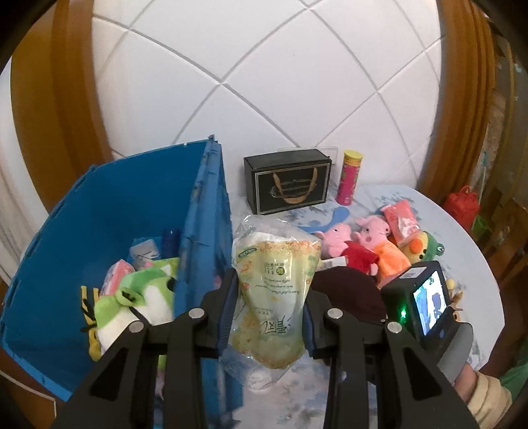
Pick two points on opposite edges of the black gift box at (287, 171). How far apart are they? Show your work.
Physical size ≈ 20.1 cm
Opposite edges: (285, 151), (293, 208)
Size in pixels = √((293 − 285)² + (208 − 151)²) = 58 px
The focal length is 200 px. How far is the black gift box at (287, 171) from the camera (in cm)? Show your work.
Distance = focal length × physical size / size in pixels = 200 × 20.1 / 58 = 69.3 cm
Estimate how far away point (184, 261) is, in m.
0.18
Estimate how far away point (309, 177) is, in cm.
64.9
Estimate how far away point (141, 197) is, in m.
0.53
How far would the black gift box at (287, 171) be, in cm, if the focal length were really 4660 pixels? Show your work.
Distance = focal length × physical size / size in pixels = 4660 × 20.1 / 58 = 1614.9 cm
